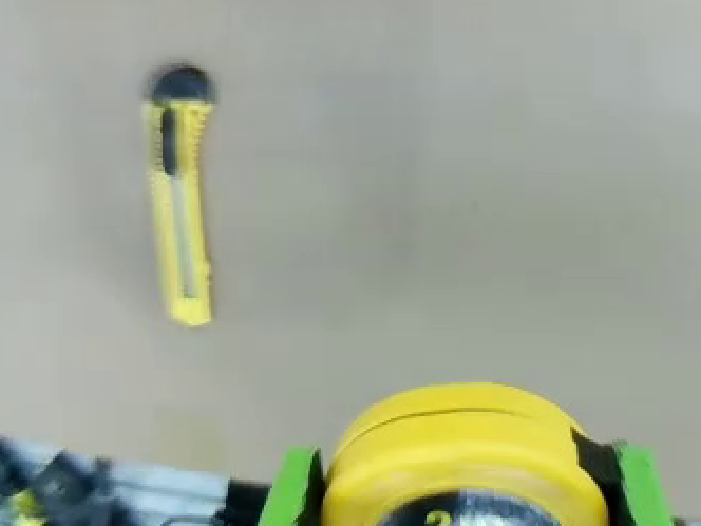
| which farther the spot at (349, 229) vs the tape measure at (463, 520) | spot at (349, 229) |
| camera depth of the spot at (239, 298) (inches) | 17 |
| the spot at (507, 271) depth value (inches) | 16 |
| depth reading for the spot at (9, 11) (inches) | 16 |
